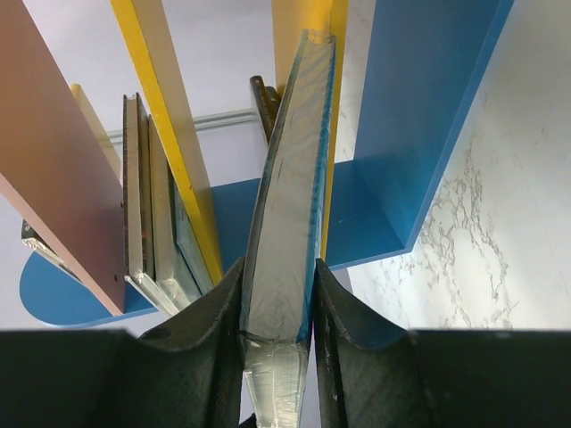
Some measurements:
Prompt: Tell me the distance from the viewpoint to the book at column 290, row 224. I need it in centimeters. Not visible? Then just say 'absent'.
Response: 12.4 cm

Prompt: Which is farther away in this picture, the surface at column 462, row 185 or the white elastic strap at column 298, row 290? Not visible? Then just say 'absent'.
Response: absent

